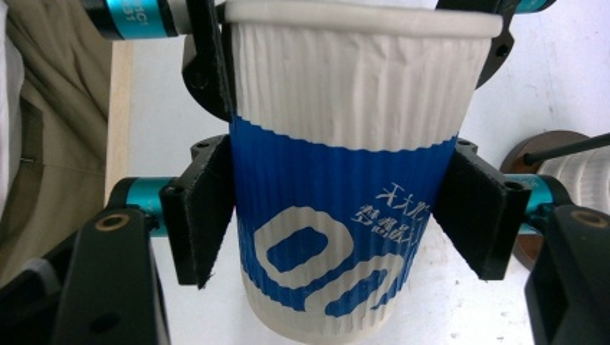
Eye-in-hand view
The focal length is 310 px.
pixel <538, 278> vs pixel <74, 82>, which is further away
pixel <74, 82>
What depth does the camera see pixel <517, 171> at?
roughly 8.2 inches
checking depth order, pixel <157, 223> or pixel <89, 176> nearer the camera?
pixel <157, 223>
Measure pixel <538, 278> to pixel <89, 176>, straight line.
roughly 11.3 inches
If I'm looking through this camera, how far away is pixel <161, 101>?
roughly 7.3 inches
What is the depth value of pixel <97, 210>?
roughly 9.9 inches
